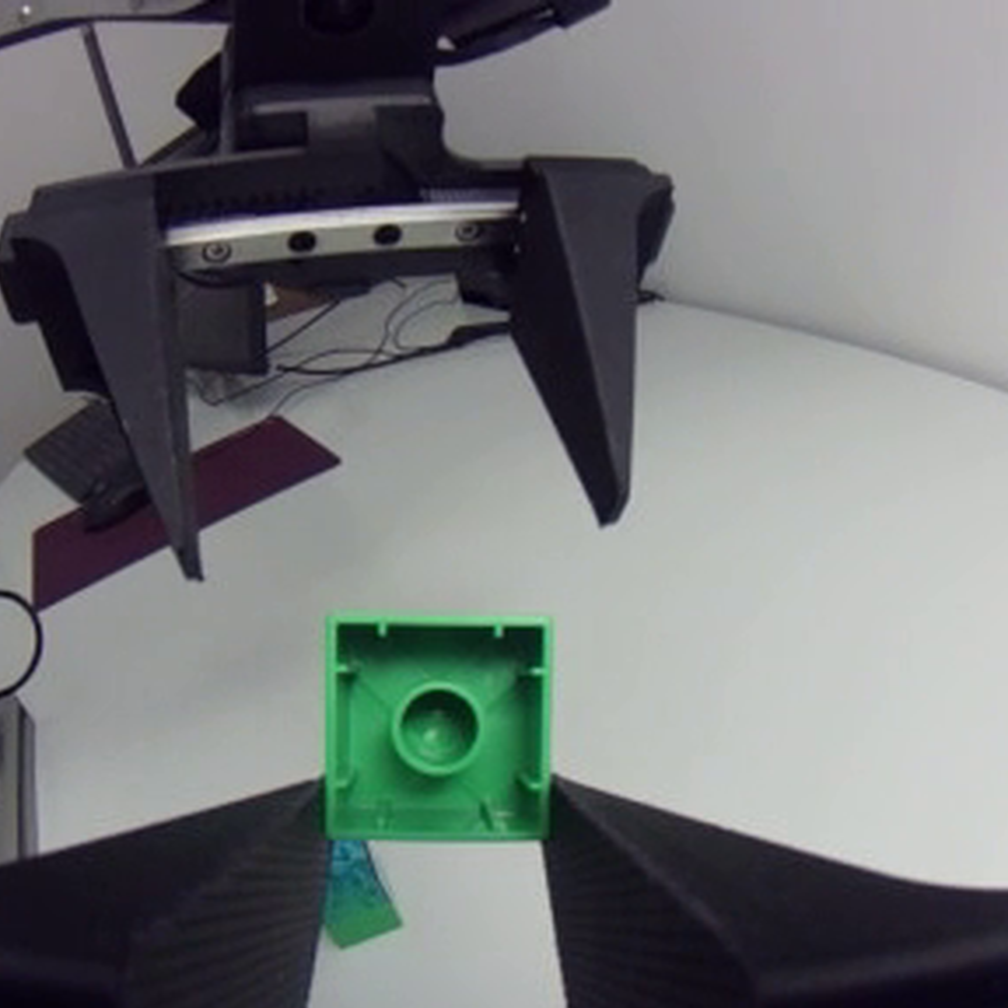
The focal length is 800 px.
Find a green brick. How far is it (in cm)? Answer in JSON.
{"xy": [435, 680], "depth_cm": 11.0}
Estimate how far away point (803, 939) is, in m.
0.04
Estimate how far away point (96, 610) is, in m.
0.68
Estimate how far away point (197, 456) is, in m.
0.96
